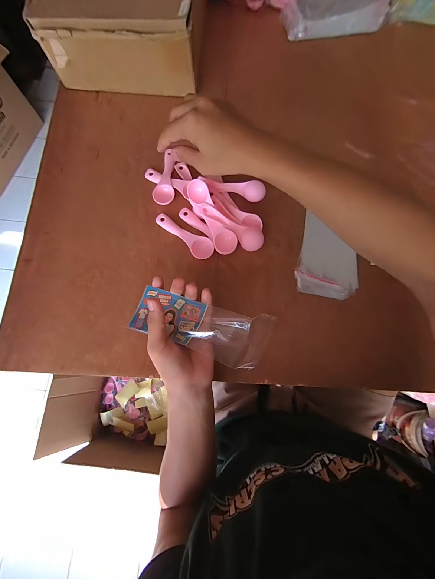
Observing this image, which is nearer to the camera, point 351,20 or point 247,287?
point 247,287

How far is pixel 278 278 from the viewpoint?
37.7cm

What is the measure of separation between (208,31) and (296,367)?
2.348 feet

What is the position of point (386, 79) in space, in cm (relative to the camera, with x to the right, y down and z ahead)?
(33.4, -41.4, 45.4)

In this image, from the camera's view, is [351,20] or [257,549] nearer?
[257,549]

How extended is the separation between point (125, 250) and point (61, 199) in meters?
0.167

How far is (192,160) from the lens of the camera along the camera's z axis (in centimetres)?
30.8

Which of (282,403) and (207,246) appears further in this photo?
(282,403)

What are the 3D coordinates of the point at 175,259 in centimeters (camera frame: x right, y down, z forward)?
(-7.0, -4.9, 38.1)

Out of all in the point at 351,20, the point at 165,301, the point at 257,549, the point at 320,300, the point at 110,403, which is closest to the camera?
the point at 257,549

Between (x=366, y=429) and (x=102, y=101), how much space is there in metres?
0.868

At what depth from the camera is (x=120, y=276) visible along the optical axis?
0.382 metres

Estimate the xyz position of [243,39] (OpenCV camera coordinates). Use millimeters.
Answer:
(58, -553, 510)

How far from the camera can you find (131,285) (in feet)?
1.248

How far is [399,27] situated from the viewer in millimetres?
505

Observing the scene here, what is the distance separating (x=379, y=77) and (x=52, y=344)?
770mm

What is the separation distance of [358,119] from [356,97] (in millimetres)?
47

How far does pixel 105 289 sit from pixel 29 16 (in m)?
0.453

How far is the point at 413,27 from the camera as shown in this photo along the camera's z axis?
51.0cm

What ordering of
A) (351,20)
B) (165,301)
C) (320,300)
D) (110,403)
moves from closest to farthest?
(165,301) < (320,300) < (351,20) < (110,403)

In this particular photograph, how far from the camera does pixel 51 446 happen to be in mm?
784

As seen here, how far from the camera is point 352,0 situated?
1.591ft

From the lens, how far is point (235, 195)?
40.1 cm
